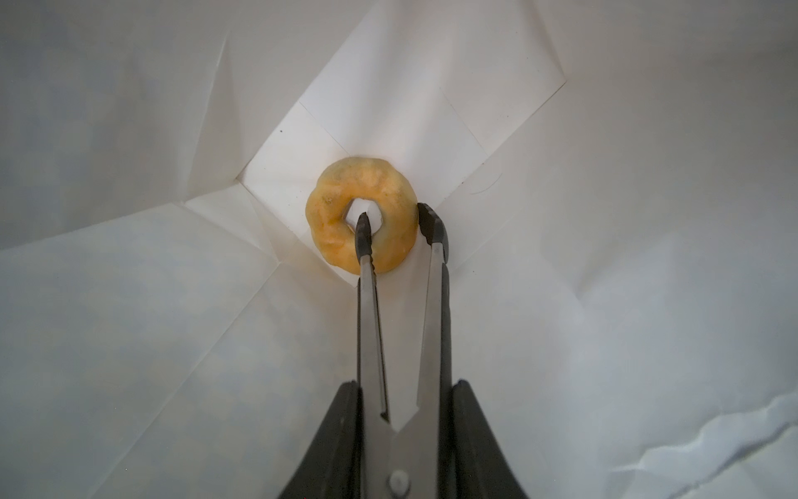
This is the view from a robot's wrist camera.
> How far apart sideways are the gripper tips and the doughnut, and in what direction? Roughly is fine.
left: 3 centimeters
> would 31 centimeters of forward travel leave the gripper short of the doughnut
nope
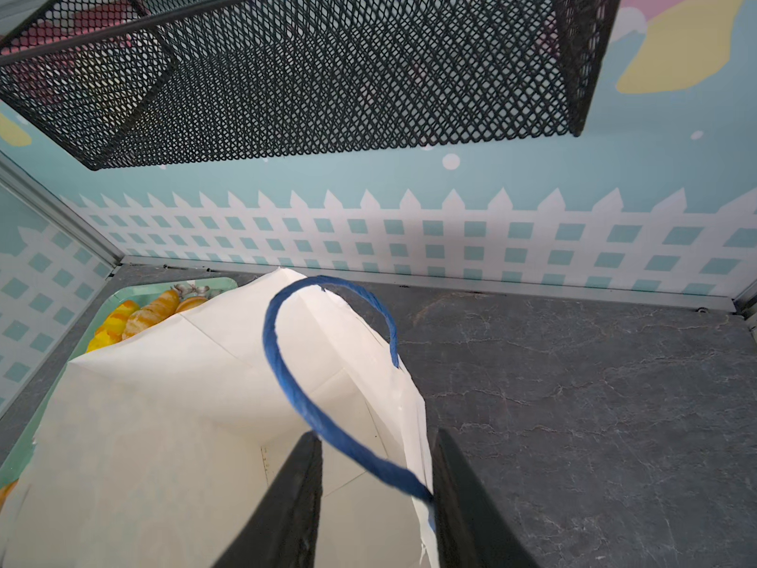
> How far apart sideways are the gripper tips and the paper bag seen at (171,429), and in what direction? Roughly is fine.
left: 18 centimeters
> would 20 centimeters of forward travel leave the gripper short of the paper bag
nope
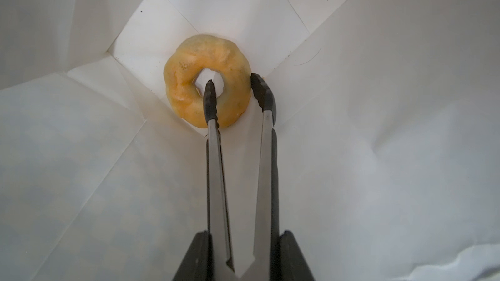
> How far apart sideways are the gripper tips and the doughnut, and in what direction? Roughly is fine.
left: 3 centimeters
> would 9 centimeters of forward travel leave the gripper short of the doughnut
yep
